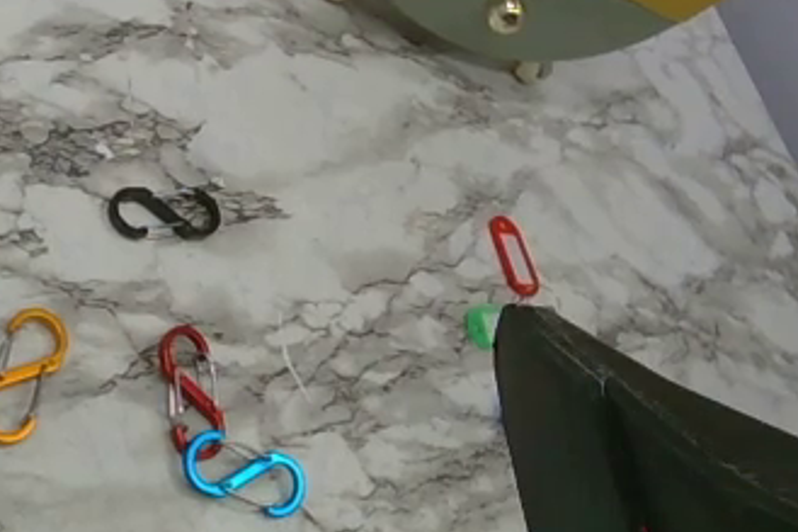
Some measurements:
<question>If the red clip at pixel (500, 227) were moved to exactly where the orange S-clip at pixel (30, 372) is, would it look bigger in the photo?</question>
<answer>Yes.</answer>
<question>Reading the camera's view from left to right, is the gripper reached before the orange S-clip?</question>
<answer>No.</answer>
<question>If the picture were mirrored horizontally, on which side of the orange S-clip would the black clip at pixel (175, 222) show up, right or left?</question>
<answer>Left.</answer>
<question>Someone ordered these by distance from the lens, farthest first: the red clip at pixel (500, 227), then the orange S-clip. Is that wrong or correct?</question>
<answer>Correct.</answer>
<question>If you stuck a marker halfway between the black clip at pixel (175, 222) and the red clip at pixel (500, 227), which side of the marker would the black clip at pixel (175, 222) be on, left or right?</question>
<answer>Left.</answer>
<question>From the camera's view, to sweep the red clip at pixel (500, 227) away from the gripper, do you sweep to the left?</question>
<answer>No.</answer>
